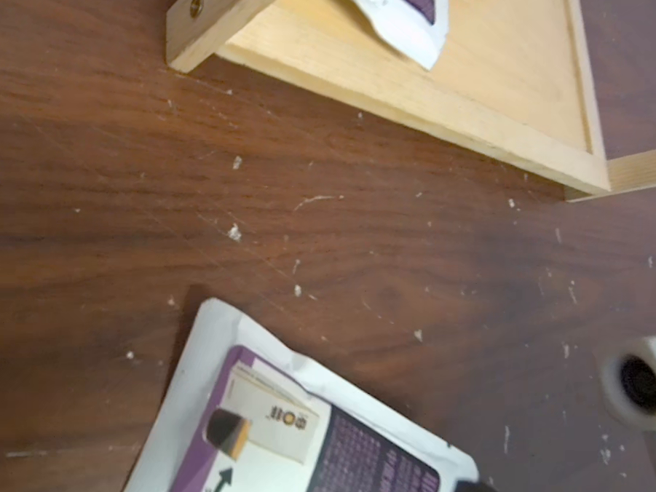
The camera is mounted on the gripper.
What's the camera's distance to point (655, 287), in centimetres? It's roughly 47.8 cm from the lens.
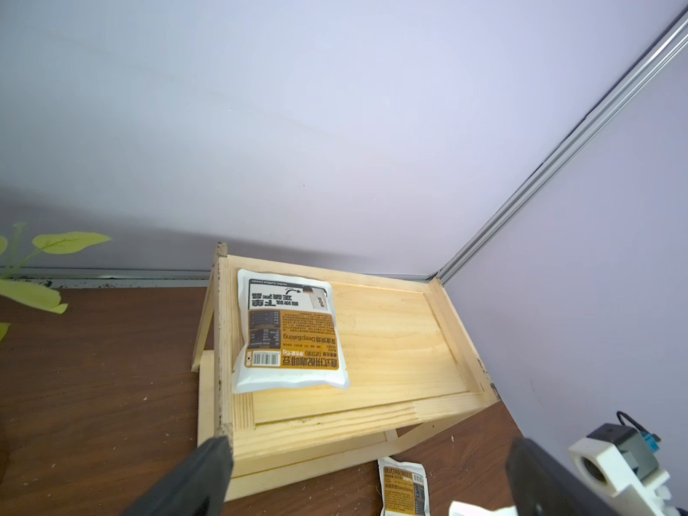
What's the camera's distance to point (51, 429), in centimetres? It's roughly 32.5 cm from the lens.
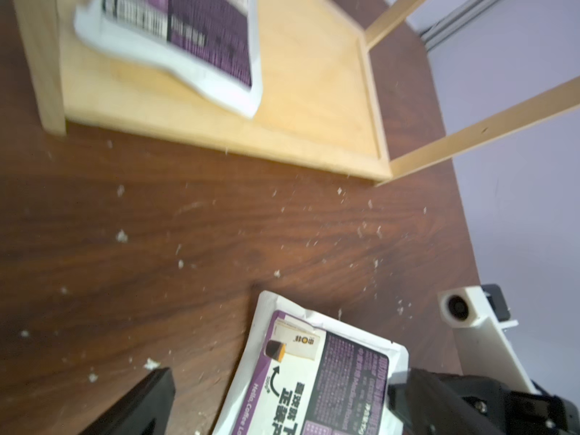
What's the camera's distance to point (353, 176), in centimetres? It's roughly 28.4 cm from the lens.
